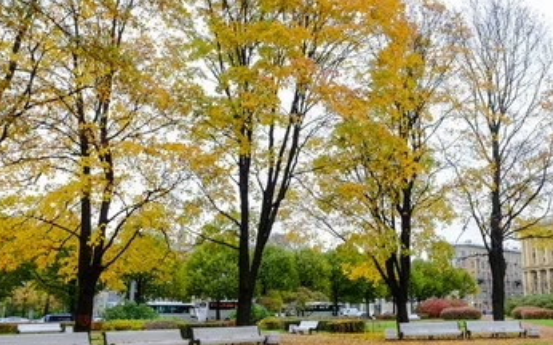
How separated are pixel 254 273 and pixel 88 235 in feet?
17.5

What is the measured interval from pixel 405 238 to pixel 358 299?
39.3 meters

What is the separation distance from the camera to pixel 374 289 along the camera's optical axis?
184 ft

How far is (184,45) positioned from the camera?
17789mm

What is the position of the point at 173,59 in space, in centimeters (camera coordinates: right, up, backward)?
(-322, 359, -1808)

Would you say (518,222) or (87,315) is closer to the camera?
(87,315)

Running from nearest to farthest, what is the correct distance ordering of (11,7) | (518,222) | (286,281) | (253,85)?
(11,7) → (253,85) → (518,222) → (286,281)

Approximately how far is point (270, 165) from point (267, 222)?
80.3 inches

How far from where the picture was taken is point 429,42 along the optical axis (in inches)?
866

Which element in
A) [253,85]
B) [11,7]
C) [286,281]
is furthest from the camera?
[286,281]

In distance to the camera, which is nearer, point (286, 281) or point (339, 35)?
point (339, 35)

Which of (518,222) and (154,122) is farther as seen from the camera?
(518,222)

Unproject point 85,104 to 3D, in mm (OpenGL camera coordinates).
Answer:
(-5884, 2096, -17965)

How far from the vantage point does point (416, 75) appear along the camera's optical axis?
69.9 ft

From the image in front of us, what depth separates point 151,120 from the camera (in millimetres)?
17787

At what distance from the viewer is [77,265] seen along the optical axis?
1963 centimetres

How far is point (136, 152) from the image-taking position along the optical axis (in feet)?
55.0

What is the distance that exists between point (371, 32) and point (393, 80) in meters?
2.12

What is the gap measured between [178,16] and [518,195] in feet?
48.6

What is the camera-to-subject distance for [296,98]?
18.5 metres

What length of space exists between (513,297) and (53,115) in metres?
47.3

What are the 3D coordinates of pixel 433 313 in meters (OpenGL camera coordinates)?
(10.36, -9.32, -34.23)

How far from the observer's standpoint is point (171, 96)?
55.7ft
